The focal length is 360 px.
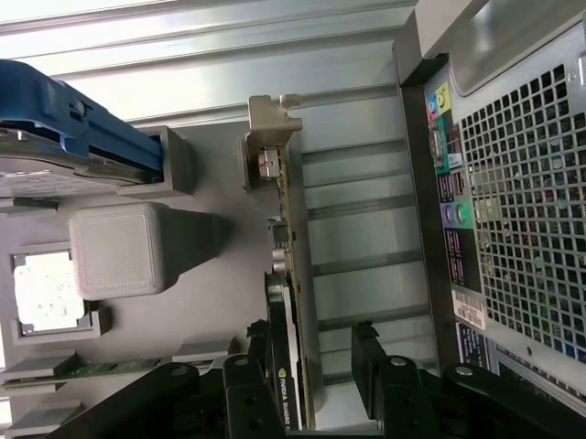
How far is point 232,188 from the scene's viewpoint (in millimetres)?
250

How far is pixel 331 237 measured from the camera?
0.841 ft

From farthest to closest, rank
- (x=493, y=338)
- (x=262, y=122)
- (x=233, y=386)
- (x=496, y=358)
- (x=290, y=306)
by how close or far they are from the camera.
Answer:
(x=496, y=358)
(x=493, y=338)
(x=290, y=306)
(x=262, y=122)
(x=233, y=386)

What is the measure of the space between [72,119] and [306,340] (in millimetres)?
195

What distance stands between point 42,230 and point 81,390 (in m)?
0.12

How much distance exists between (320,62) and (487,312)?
193 mm

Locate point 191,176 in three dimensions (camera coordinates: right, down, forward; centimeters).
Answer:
(-6.9, -3.2, 24.7)

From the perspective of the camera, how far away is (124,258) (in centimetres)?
10.9

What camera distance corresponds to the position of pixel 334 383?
0.26 metres

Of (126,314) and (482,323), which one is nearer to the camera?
(482,323)

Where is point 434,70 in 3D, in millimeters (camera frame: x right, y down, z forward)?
(86, -92, 215)

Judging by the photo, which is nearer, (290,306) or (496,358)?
(290,306)

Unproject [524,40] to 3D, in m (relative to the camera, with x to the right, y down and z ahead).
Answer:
(0.092, -0.073, 0.141)

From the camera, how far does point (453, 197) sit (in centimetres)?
21.8

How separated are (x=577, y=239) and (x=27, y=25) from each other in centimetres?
35.0

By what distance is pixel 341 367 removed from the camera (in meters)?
0.26

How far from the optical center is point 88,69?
0.836 ft

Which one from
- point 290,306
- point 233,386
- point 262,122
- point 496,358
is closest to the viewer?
point 233,386

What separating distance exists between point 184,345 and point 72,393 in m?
0.09

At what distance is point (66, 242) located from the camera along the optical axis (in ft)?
0.78

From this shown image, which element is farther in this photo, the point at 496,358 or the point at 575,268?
the point at 496,358

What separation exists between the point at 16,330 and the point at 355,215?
0.787 ft

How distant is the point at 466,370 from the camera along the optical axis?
101mm
